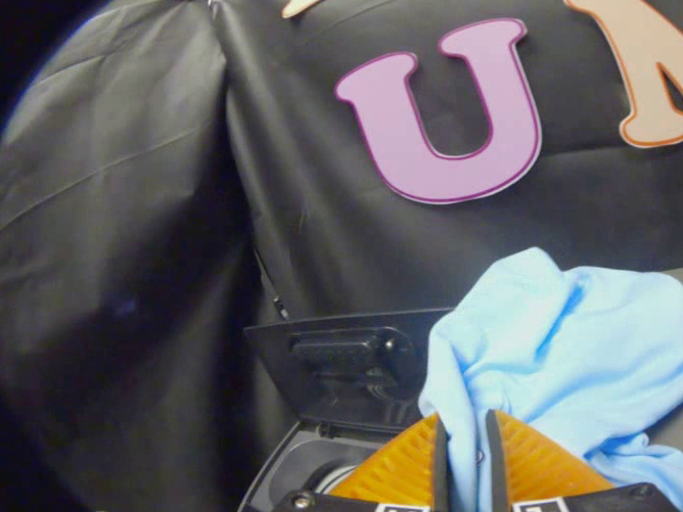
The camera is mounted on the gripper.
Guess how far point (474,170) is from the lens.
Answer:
40.8 cm
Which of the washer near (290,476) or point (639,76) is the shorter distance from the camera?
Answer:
Point (639,76)
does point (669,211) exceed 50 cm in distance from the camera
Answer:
No
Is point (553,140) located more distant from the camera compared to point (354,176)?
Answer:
No
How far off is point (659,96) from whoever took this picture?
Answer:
22.4 cm
